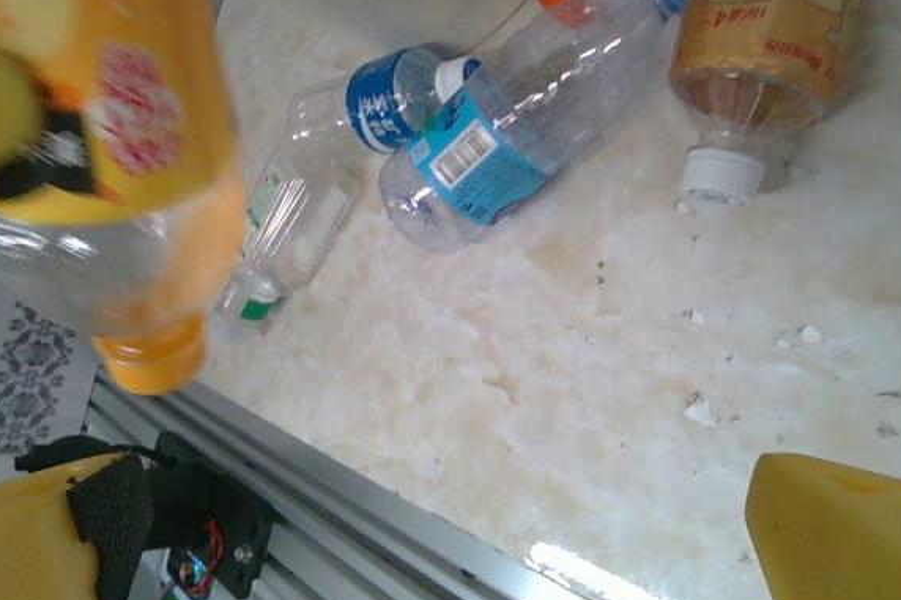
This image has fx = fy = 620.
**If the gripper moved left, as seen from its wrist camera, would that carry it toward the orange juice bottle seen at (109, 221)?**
Yes

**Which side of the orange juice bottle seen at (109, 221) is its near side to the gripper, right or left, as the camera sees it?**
Right

